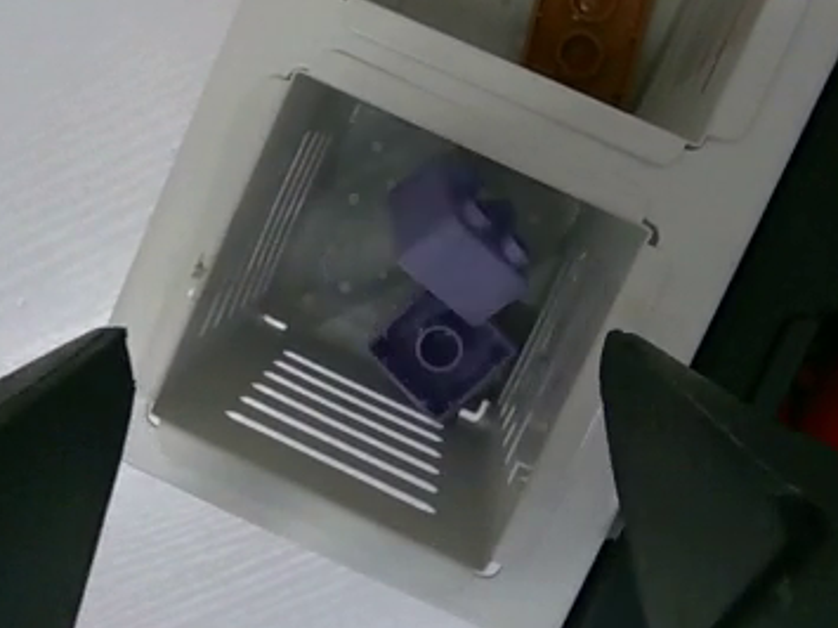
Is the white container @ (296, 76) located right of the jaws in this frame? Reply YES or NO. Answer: NO
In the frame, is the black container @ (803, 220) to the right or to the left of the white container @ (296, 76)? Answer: right
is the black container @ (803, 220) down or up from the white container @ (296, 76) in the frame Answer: down
